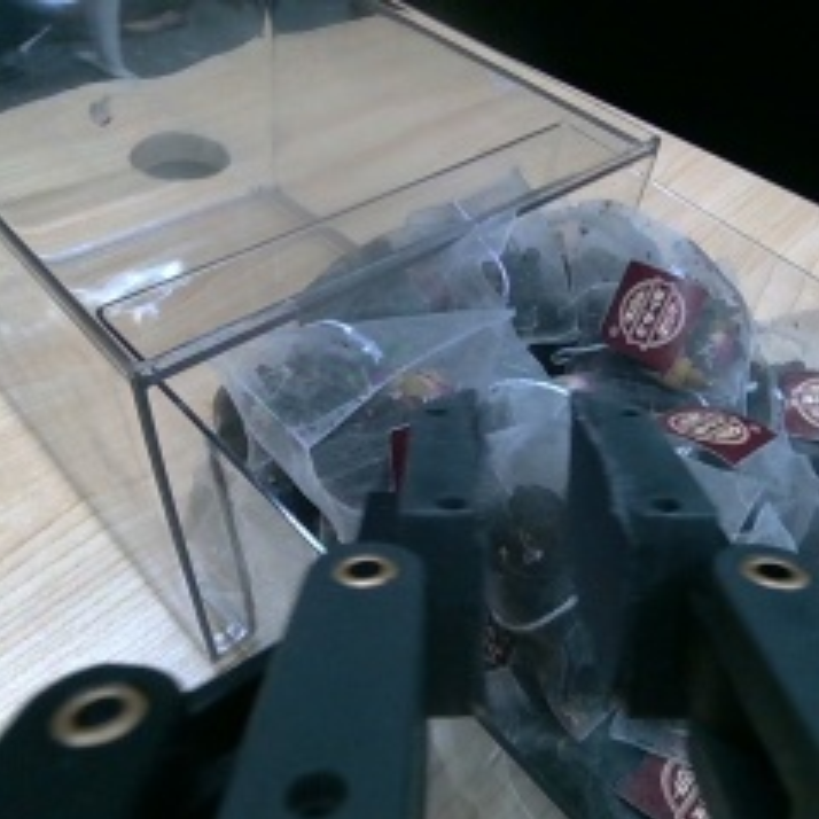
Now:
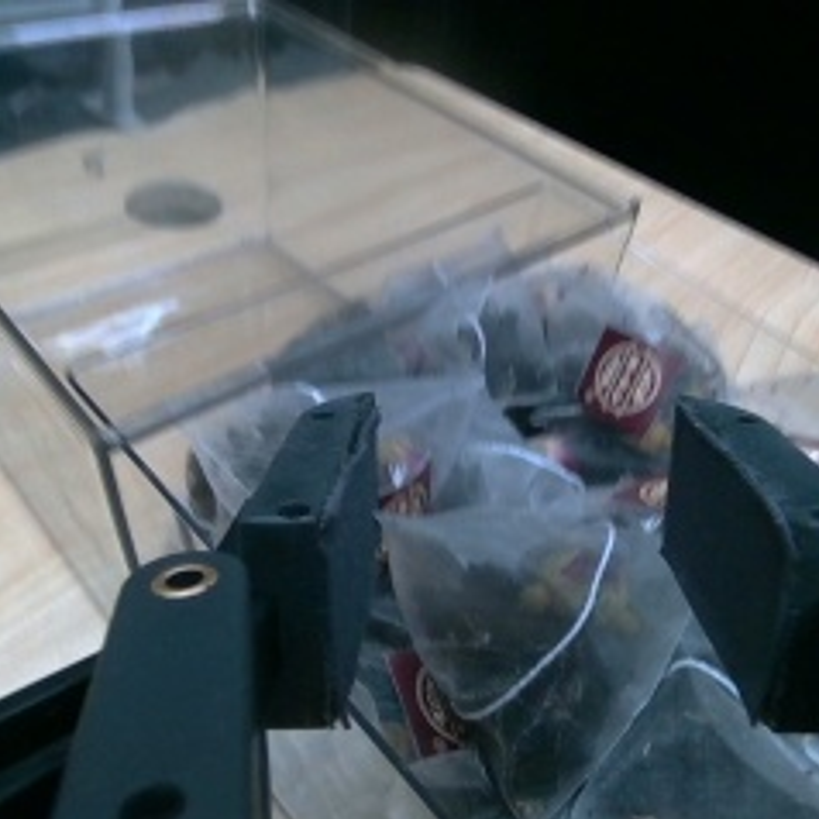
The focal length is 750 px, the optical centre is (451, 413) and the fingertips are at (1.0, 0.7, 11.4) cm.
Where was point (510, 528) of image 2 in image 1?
[547, 455]
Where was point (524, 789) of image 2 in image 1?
[572, 699]
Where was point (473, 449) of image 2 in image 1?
[500, 384]
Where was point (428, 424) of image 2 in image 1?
[457, 358]
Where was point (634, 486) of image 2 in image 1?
[662, 417]
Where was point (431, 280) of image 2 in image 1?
[454, 216]
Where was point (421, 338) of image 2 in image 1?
[445, 274]
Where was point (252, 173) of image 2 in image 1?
[259, 123]
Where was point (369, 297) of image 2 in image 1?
[391, 234]
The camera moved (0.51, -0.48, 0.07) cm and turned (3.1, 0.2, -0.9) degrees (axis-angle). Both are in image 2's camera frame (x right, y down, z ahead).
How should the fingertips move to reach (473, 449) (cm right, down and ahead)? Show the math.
Same point in image 1: (500, 384)
Lens distortion: small
Corrected for the turn = (500, 384) rotated by (-3.1, -0.2, 0.9) degrees = (497, 425)
Parallax in x = 497 - 473 = 24 px
Pixels from centre = 497 - 451 = 46 px
Depth = (focal length · move right - pixels from centre · move ahead) / parallax = (750 · 0.51 - 46 · 0.07) / 24 = (382.5 - 3.22) / 24 = 379.28 / 24 = 15.8 cm
Right of the camera = (x - centre x) · depth / focal length = (473 - 451) · 15.8 / 750 = 0.5 cm
Down from the camera = (y - centre y) · depth / focal length = (449 - 413) · 15.8 / 750 = 0.8 cm
Offset = (right, down, depth) - fingertips = (0.5, 0.8, 15.8) - (1.0, 0.7, 11.4) = (-0.5, 0.1, 4.4) cm
Between the fingers? no
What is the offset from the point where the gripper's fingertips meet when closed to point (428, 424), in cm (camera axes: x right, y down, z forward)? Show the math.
Same point in image 1: (457, 358)
Lens distortion: small
Corrected for the turn = (457, 358) rotated by (-3.1, -0.2, 0.9) degrees = (455, 399)
Parallax in x = 455 - 428 = 27 px
Pixels from centre = 455 - 451 = 4 px
Depth = (focal length · move right - pixels from centre · move ahead) / parallax = (750 · 0.51 - 4 · 0.07) / 27 = (382.5 - 0.28) / 27 = 382.22 / 27 = 14.2 cm
Right of the camera = (x - centre x) · depth / focal length = (428 - 451) · 14.2 / 750 = -0.4 cm
Down from the camera = (y - centre y) · depth / focal length = (424 - 413) · 14.2 / 750 = 0.2 cm
Offset = (right, down, depth) - fingertips = (-0.4, 0.2, 14.2) - (1.0, 0.7, 11.4) = (-1.4, -0.5, 2.8) cm
Between the fingers? no
